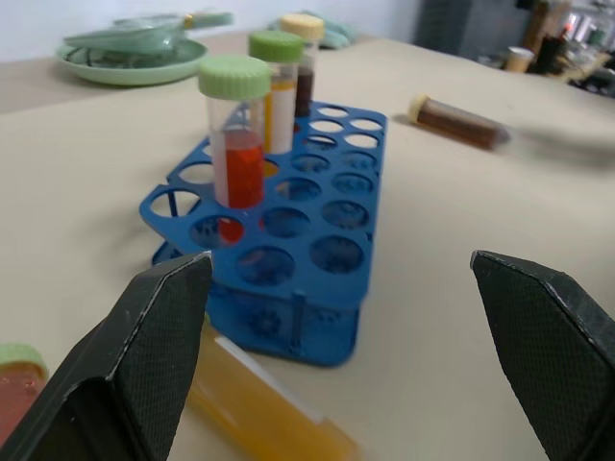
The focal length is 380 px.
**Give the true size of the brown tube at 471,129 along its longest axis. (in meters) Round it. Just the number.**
0.11

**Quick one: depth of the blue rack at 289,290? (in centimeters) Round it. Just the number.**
17

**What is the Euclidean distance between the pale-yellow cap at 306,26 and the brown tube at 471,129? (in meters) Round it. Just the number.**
0.24

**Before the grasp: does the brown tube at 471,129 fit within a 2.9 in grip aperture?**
yes

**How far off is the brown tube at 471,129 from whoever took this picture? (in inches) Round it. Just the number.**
17

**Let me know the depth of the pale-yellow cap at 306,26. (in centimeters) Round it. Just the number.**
27

